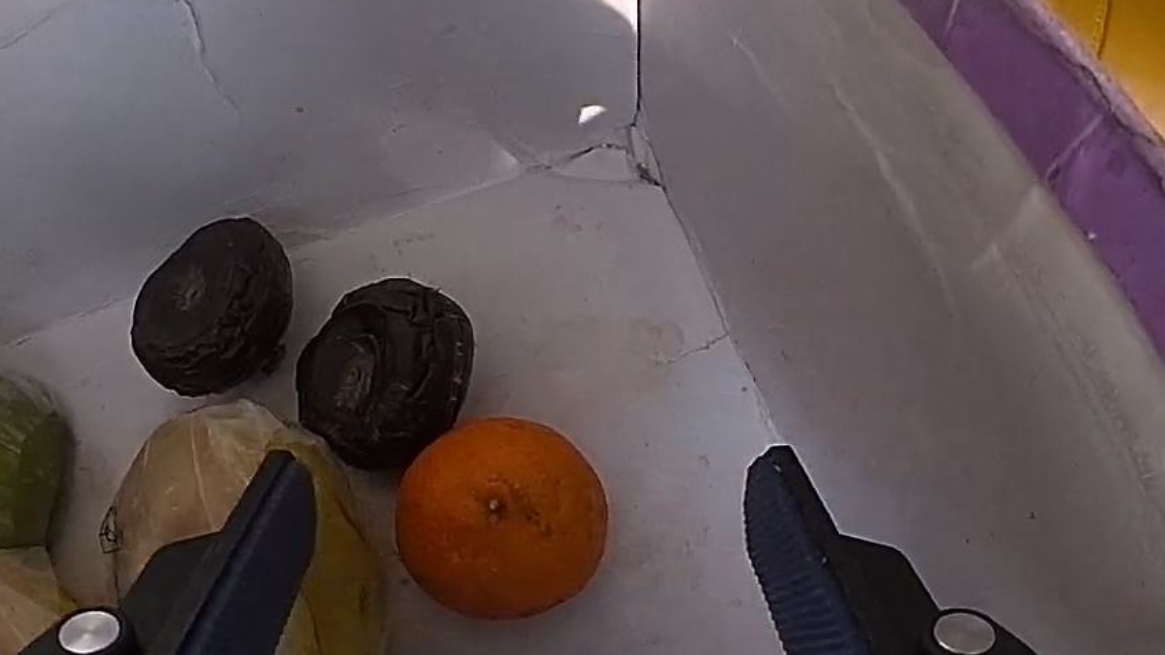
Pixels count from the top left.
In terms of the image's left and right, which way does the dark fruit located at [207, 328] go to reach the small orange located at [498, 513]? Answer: right
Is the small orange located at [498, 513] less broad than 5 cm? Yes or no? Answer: yes
